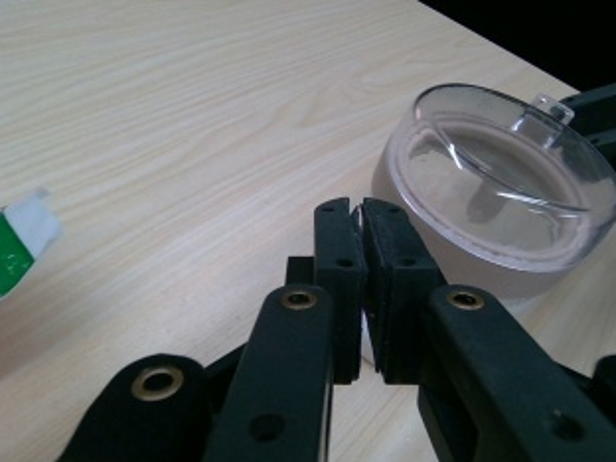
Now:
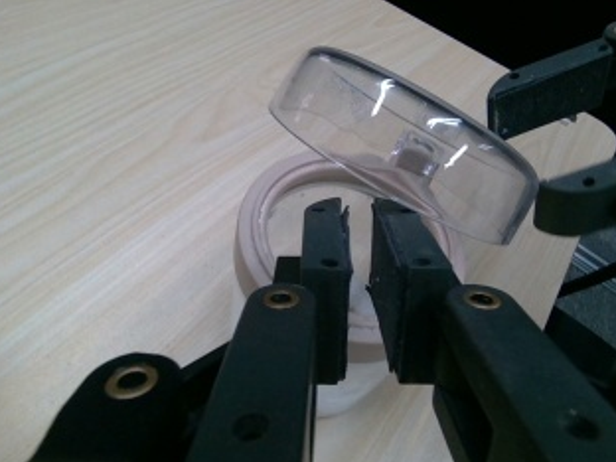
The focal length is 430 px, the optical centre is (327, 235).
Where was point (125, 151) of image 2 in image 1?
[232, 127]
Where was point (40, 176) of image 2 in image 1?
[158, 140]
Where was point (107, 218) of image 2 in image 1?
[217, 181]
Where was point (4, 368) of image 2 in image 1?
[127, 297]
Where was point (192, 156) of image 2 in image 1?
[292, 138]
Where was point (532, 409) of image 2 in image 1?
on the gripper
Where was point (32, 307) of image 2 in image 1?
[151, 248]
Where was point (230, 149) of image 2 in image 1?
[326, 135]
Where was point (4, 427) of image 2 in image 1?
[126, 348]
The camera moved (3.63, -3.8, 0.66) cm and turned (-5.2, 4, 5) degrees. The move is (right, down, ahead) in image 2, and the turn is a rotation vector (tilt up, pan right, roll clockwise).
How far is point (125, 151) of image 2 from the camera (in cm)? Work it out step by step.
In image 1: (232, 127)
Lens distortion: small
Without the rotation = (232, 127) rotated by (5.2, -4, -5) degrees = (186, 92)
Disparity in x = 186 - 125 = 61 px
Pixels from centre = 186 - 327 = -141 px
Depth = (focal length · move right - pixels from centre · move ahead) / disparity = (430 · 3.63 - (-141) · 0.66) / 61 = (1560.9 - (-93.06)) / 61 = 1653.96 / 61 = 27.1 cm
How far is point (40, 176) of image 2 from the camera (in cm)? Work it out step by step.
In image 1: (158, 140)
Lens distortion: small
Without the rotation = (158, 140) rotated by (5.2, -4, -5) degrees = (108, 112)
Disparity in x = 108 - 40 = 68 px
Pixels from centre = 108 - 327 = -219 px
Depth = (focal length · move right - pixels from centre · move ahead) / disparity = (430 · 3.63 - (-219) · 0.66) / 68 = (1560.9 - (-144.54)) / 68 = 1705.44 / 68 = 25.1 cm
